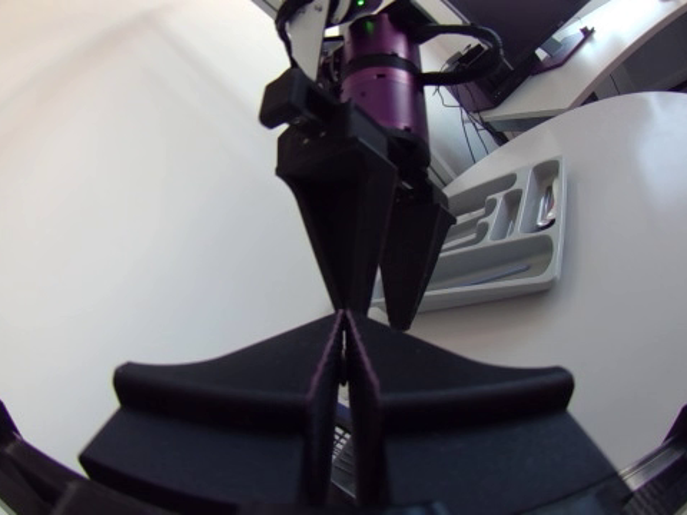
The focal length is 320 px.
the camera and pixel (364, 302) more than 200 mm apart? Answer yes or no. No
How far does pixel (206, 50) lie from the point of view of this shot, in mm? 849 mm
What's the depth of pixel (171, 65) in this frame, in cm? 77.5 cm
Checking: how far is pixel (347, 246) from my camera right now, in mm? 150 mm
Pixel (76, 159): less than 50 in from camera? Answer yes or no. Yes
